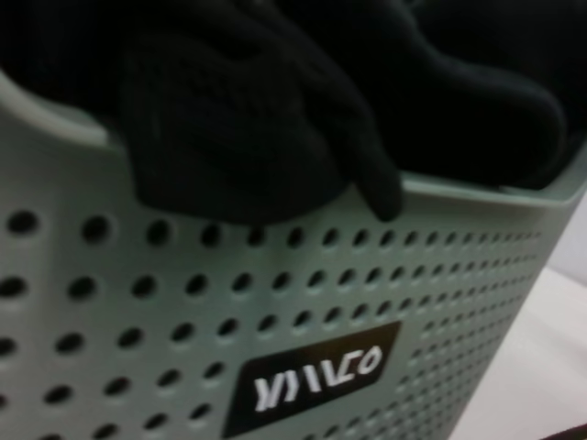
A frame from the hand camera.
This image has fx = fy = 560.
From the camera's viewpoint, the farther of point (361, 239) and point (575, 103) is point (575, 103).
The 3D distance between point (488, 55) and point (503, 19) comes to 11 mm.
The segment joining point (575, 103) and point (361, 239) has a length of 113 mm.
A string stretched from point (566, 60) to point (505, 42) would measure 23 mm.
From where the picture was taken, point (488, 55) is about 180 mm away.
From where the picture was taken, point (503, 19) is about 177 mm away.
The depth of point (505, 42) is 179 mm.
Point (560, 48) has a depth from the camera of 182 mm.
